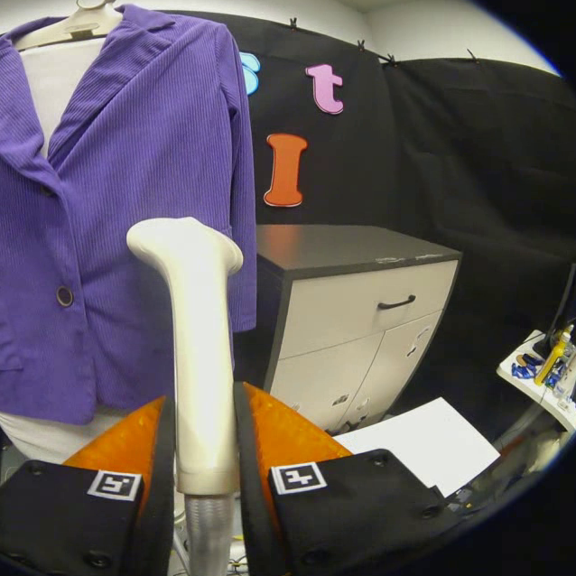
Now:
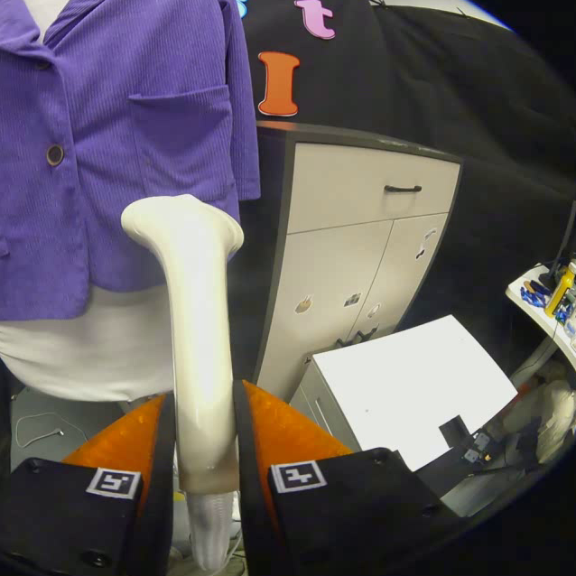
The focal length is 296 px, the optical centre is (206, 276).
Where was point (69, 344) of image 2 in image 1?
[75, 439]
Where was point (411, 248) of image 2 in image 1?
[402, 349]
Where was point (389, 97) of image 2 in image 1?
[393, 179]
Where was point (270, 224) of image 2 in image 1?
[264, 348]
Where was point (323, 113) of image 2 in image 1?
[326, 205]
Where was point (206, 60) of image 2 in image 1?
[212, 201]
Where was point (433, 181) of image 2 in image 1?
[428, 285]
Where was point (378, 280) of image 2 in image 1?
[367, 381]
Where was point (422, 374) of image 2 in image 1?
[404, 461]
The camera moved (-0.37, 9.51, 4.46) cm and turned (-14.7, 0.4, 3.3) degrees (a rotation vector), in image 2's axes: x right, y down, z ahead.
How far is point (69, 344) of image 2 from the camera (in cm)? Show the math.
Match in image 1: (75, 439)
Lens distortion: too large to triangulate
Depth ≈ 37.2 cm
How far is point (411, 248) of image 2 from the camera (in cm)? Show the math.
Match in image 1: (402, 349)
Lens distortion: too large to triangulate
Depth ≈ 57.5 cm
